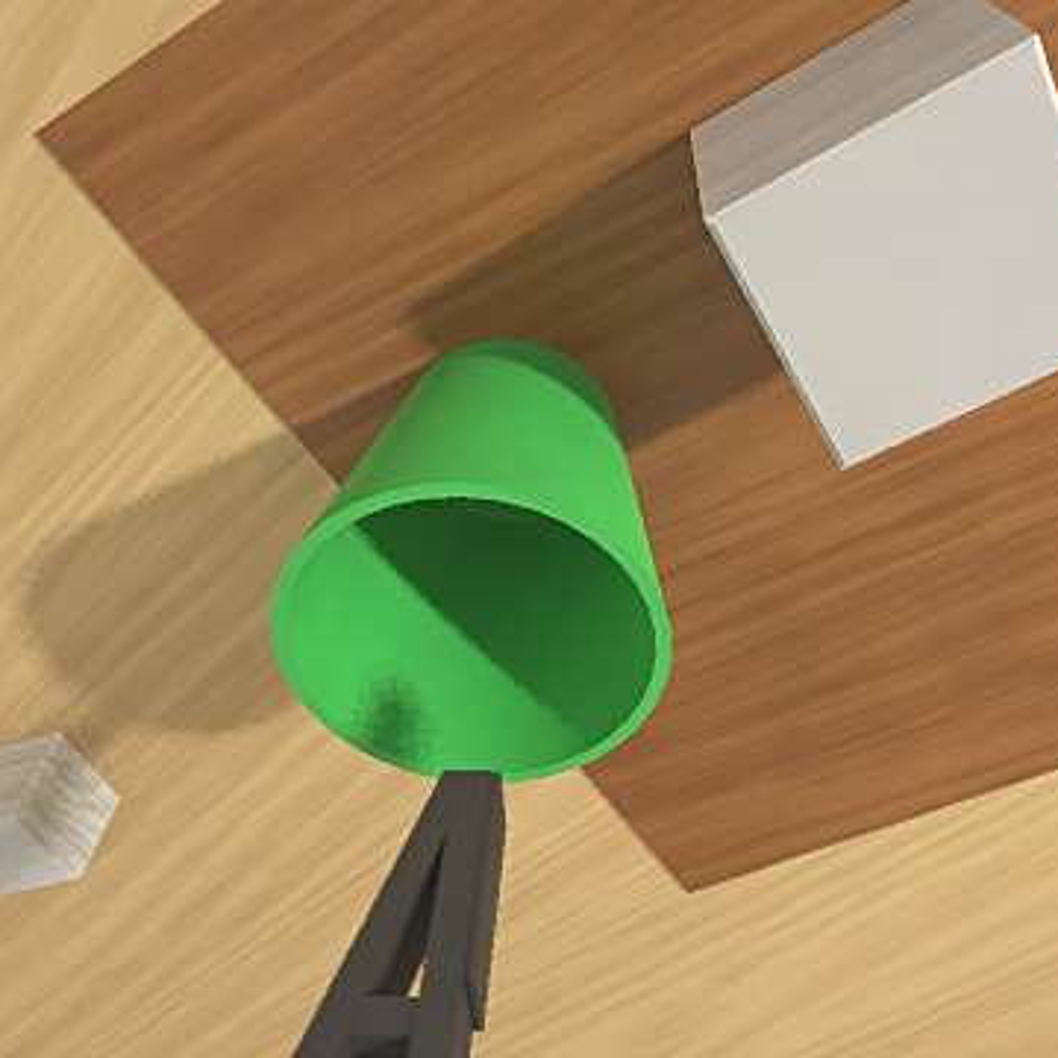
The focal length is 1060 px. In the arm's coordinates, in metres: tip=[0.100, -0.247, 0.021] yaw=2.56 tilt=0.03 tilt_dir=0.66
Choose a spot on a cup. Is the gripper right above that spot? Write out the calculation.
Cup: at (480, 583)
Spot straight below the gripper: (796, 329)
Error right in the picture ≈ -0.068 m
Error up in the picture ≈ -0.083 m
Picture right, in the arm's axes = (cos(yaw), sin(yaw)) = (cos(2.56), sin(2.56)) = (-0.836, 0.549)
Picture up, in the arm's axes = (-sin(yaw), cos(yaw)) = (-0.549, -0.836)
Move = error right × picture right + error up × picture up = -0.068 × (-0.836, 0.549) + (-0.083) × (-0.549, -0.836) = (0.102, 0.032) m
Goal = tip + move = (0.100, -0.247) + (0.102, 0.032) = (0.202, -0.215) m
Distance to move = √(0.102² + 0.032²) = 0.107 m
Lined up (within 0.02 m)? 0.107 ≥ 0.02, so no
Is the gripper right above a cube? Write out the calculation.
Cube: at (22, 815)
Spot straight below the gripper: (796, 329)
Error right in the picture ≈ -0.210 m
Error up in the picture ≈ -0.169 m
Picture right, in the arm's axes = (cos(yaw), sin(yaw)) = (cos(2.56), sin(2.56)) = (-0.836, 0.549)
Picture up, in the arm's axes = (-sin(yaw), cos(yaw)) = (-0.549, -0.836)
Move = error right × picture right + error up × picture up = -0.210 × (-0.836, 0.549) + (-0.169) × (-0.549, -0.836) = (0.268, 0.026) m
Goal = tip + move = (0.100, -0.247) + (0.268, 0.026) = (0.368, -0.221) m
Distance to move = √(0.268² + 0.026²) = 0.269 m
Lined up (within 0.02 m)? 0.269 ≥ 0.02, so no
